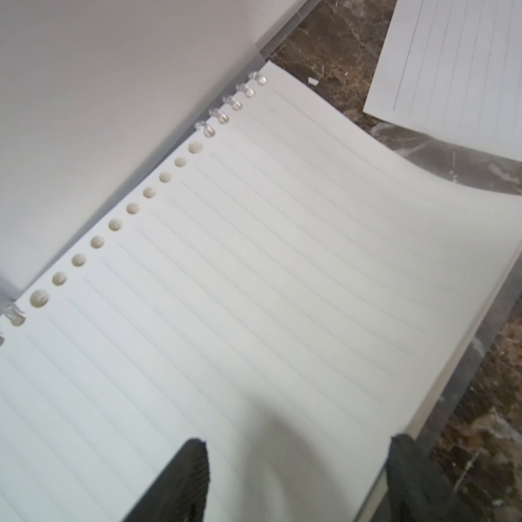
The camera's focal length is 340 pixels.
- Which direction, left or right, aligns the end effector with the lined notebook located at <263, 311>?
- left
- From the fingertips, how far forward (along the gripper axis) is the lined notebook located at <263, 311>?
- approximately 0.050 m
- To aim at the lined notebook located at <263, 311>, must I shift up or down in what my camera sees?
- up
